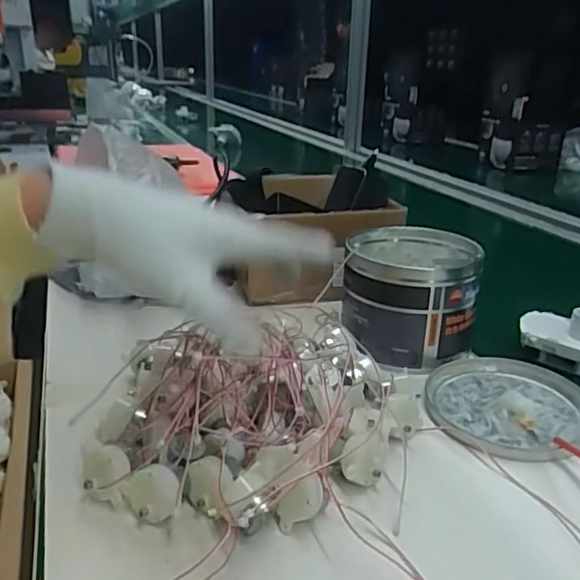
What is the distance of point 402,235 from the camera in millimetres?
599

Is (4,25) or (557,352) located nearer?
(557,352)

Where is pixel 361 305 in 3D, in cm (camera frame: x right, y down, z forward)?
(6.5, 1.4, 52.5)

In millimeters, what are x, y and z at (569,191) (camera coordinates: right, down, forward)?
(755, -268, 1552)

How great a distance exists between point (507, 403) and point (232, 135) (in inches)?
59.84

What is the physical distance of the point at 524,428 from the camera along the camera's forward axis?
44.3 cm

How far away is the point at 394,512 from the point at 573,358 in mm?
264

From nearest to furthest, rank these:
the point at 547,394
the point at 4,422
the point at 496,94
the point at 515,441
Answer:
the point at 515,441, the point at 547,394, the point at 4,422, the point at 496,94

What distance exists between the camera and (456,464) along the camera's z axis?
16.03 inches

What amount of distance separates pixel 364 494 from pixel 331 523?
0.034 metres

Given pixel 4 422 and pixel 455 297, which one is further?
pixel 4 422

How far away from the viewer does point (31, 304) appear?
3.408 feet

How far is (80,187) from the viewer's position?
314mm

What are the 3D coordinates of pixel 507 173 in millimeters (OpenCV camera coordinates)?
(580, -311, 1535)

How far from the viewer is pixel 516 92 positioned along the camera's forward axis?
150.5cm

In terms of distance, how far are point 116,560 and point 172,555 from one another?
0.100ft

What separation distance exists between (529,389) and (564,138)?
48.43 inches

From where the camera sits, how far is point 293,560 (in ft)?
1.083

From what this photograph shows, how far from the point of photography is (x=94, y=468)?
36.8cm

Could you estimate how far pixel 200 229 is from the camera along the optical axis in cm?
34.1

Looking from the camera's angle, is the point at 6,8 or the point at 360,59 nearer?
the point at 6,8

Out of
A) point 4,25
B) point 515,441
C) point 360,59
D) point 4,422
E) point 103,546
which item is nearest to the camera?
point 103,546

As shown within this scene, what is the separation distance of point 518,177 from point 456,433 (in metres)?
1.277
